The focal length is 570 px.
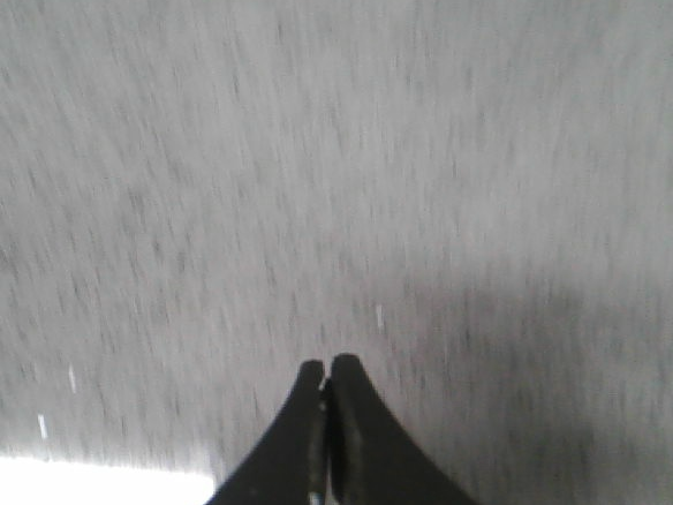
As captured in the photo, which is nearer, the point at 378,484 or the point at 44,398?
the point at 378,484

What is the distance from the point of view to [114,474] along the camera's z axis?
23.4 cm

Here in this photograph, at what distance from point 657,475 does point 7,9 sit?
1.234 feet

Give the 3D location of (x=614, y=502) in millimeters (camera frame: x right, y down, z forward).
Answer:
(113, 102, 236)

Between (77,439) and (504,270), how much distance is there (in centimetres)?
19.9

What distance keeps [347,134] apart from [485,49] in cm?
8.6

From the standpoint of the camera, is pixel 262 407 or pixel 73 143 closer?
pixel 262 407

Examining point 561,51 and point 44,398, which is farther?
point 561,51

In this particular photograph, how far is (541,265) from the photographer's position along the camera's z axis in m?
0.263

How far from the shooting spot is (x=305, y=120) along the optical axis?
0.280m

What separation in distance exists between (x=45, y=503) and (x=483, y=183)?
0.234 metres

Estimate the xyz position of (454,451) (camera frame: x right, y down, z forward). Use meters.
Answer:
(0.049, 0.083, 0.240)

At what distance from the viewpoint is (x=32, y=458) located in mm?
235

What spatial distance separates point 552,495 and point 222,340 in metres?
0.151

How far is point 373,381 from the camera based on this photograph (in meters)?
0.246

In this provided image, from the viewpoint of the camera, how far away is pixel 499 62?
0.291 meters

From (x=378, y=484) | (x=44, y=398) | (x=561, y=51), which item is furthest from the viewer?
(x=561, y=51)

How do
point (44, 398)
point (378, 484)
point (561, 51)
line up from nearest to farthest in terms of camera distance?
1. point (378, 484)
2. point (44, 398)
3. point (561, 51)

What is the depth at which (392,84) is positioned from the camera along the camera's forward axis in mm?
286

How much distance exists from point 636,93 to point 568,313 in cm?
12.0

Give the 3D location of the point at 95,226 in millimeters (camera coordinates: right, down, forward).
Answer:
(-112, -12, 262)

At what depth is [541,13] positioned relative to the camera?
0.981 ft

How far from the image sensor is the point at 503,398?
0.246 m
